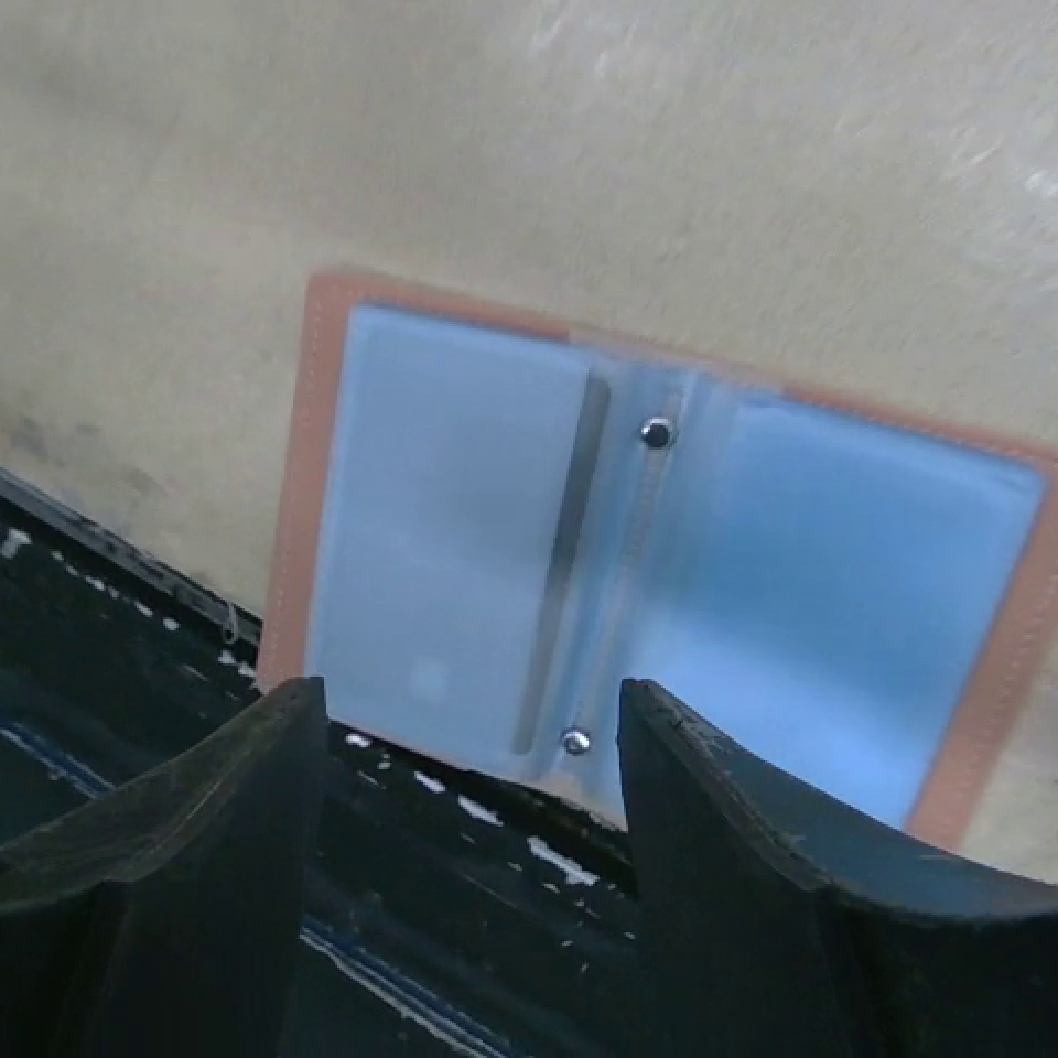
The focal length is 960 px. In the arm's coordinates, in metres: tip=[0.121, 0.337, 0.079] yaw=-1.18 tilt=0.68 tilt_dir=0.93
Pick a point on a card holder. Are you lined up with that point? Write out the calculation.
Card holder: pixel (589, 512)
Going straight down, the gripper lands at: (577, 607)
Gap right in the image ~ 0.002 m
Gap up in the image ~ 0.021 m
Image right, in the arm's axes = (cos(yaw), sin(yaw)) = (cos(-1.18), sin(-1.18)) = (0.381, -0.925)
Image up, in the arm's axes = (-sin(yaw), cos(yaw)) = (0.925, 0.381)
Move = gap right * image right + gap up * image up = 0.002 * (0.381, -0.925) + 0.021 * (0.925, 0.381) = (0.020, 0.006) m
Goal = tip + move = (0.121, 0.337) + (0.020, 0.006) = (0.141, 0.343) m
Length of the move = sqrt(0.020**2 + 0.006**2) = 0.021 m
Lined up (within 0.02 m)? 0.021 >= 0.02, so no
